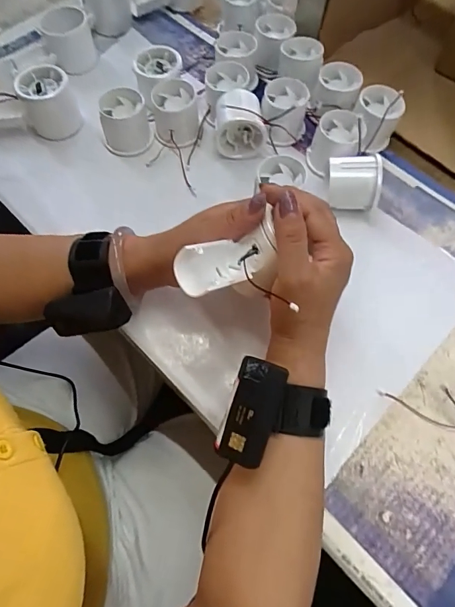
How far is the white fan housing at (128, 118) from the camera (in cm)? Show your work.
Edge pixels: (124, 87), (124, 157)
Physical span ≈ 8.1 cm
Apparent span = 157 - 87 = 70 px
Focal length ≈ 400 px
Distance = focal length * physical span / apparent span = 400 * 8.1 / 70 = 46.3 cm
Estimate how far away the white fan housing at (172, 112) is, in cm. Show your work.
Edge pixels: (172, 78), (180, 147)
Physical span ≈ 8.0 cm
Apparent span = sqrt((180 - 172)^2 + (147 - 78)^2) = 69 px
Distance = focal length * physical span / apparent span = 400 * 8.0 / 69 = 46.4 cm
